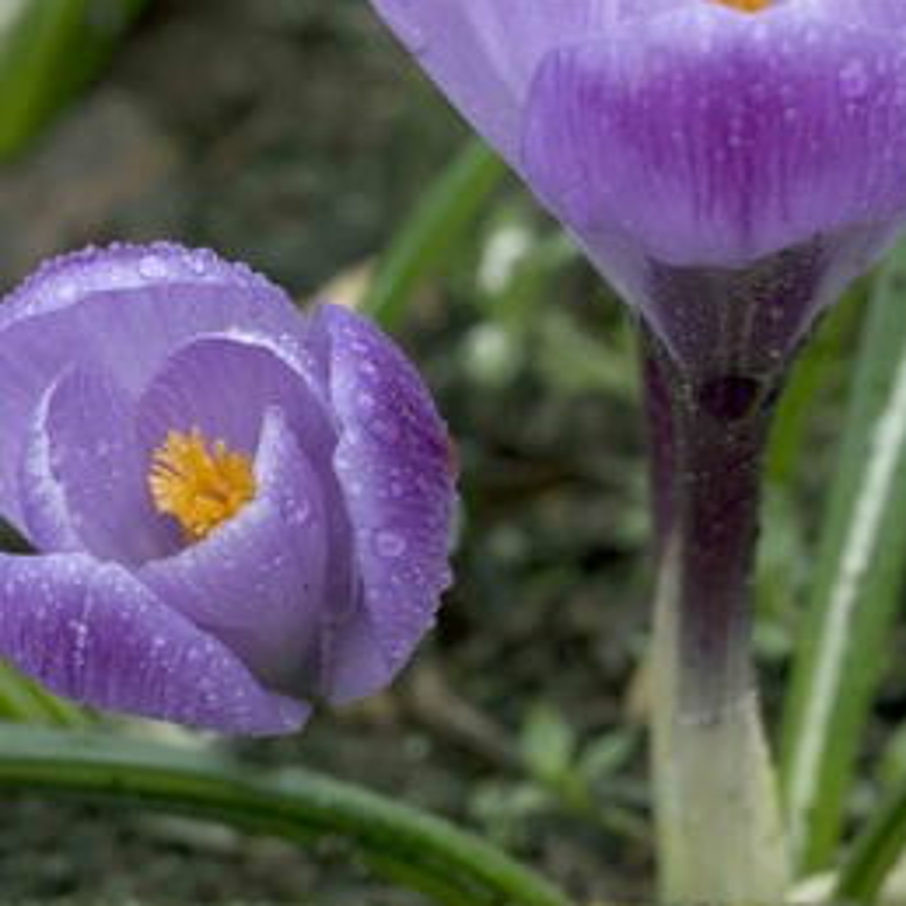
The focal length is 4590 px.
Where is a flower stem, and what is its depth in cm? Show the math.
Location: (708, 638)
Opposite edges: (701, 386), (722, 897)
Size in the image = sqrt((722 - 701)^2 + (897 - 386)^2) = 511 px
Actual size ≈ 3.0 cm
Distance from the camera = focal length * actual size / size in the image = 4590 * 3.0 / 511 = 26.9 cm
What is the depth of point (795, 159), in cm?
21.8
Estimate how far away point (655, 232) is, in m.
0.223
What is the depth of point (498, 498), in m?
0.370
